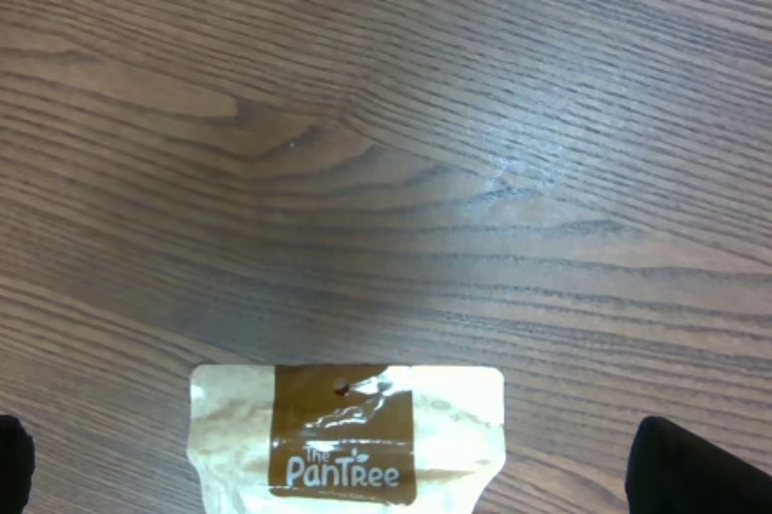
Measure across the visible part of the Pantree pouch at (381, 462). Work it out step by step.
Actual size ≈ 16.0 cm
Edges: (192, 462), (503, 462)
Apparent size = 503 - 192 = 311 px
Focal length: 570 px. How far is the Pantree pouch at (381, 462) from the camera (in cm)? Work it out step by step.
Depth = focal length · actual size / apparent size = 570 · 16.0 / 311 = 29.3 cm
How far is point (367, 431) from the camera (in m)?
0.275
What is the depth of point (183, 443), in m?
0.304
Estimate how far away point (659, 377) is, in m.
0.272
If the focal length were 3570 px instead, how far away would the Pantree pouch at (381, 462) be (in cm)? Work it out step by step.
Depth = focal length · actual size / apparent size = 3570 · 16.0 / 311 = 183.7 cm
